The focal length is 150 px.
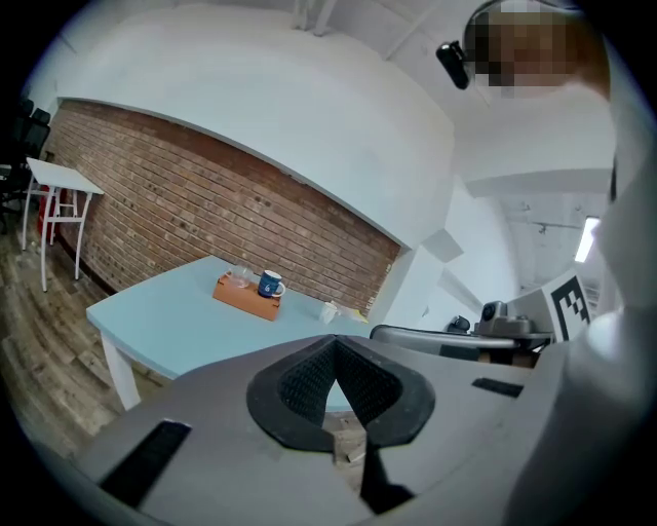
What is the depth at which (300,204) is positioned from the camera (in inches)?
37.37

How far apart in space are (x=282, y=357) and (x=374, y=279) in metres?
1.202

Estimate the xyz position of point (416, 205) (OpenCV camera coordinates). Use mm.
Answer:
(647, -432, 1072)

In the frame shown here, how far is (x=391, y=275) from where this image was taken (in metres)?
1.212

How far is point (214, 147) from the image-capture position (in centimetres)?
70.6

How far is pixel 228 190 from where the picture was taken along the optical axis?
2.605ft

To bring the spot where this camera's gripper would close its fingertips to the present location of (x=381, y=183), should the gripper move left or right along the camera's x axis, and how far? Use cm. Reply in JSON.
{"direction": "right", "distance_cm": 32.3}

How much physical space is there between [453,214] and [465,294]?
137.2cm

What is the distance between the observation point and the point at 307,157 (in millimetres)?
786

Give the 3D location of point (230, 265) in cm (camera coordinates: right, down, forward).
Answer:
(-61.3, 2.1, 84.1)

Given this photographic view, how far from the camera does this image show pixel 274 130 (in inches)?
27.53

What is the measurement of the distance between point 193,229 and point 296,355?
3.623 feet

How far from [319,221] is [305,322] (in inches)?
25.17

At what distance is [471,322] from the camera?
2015mm

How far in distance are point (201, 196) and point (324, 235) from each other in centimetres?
83.4

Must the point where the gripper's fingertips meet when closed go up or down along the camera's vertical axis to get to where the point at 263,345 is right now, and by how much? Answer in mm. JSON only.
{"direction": "down", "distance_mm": 189}

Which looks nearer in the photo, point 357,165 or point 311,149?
point 311,149

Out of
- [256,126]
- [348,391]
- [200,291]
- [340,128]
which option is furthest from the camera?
[340,128]

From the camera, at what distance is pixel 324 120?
2.526 feet

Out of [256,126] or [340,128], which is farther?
[340,128]

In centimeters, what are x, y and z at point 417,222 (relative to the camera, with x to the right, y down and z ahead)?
(66.0, -30.8, 109.7)

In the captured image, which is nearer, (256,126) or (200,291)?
(200,291)

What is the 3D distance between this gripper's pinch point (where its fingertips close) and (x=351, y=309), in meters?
1.102

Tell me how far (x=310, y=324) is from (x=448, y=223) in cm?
110.8

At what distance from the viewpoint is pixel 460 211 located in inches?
38.46

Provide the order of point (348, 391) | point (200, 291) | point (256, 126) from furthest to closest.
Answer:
point (256, 126), point (200, 291), point (348, 391)

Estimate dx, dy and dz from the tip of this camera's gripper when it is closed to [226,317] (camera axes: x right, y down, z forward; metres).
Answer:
(-0.340, 0.122, 0.308)
